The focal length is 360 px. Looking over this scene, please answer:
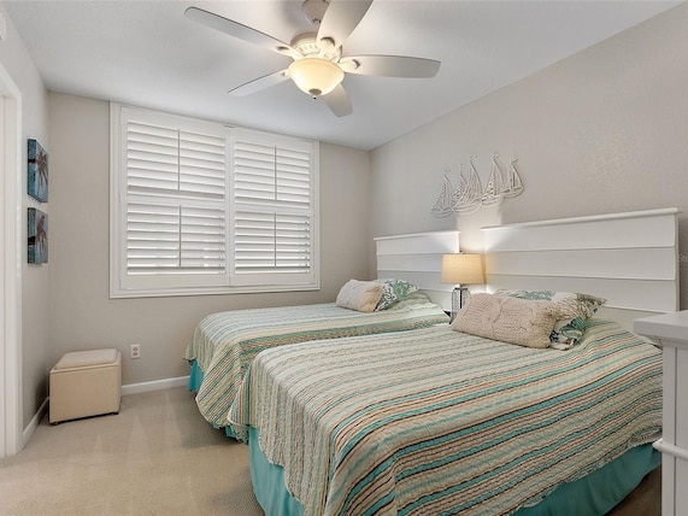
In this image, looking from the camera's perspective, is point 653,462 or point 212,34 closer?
point 653,462

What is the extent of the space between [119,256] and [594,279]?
3.69 meters

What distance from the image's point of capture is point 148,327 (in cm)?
327

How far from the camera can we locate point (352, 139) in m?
4.14

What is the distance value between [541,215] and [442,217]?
3.20ft

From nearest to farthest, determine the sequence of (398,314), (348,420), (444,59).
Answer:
(348,420) < (444,59) < (398,314)

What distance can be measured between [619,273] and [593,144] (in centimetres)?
87

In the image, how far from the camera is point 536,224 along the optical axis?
2.56 meters

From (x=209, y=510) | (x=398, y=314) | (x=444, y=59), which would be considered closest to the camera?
(x=209, y=510)

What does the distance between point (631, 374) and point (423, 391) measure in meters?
1.12

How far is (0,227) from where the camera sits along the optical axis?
6.81 ft

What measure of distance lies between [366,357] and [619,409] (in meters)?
1.12

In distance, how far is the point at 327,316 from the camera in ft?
9.81

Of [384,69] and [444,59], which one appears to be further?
[444,59]

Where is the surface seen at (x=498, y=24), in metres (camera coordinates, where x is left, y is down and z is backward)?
(-0.91, -1.38, -2.14)

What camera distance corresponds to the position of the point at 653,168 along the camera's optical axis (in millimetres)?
2115

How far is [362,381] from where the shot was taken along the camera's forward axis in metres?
1.39

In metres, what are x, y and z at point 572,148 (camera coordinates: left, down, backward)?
(-1.57, -0.75, -2.49)

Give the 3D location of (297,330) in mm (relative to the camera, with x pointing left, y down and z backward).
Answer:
(341, 525, -2556)

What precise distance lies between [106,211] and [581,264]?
3.75 metres

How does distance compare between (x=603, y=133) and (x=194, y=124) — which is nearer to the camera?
(x=603, y=133)

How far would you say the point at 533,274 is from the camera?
2.60 m

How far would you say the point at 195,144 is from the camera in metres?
3.48
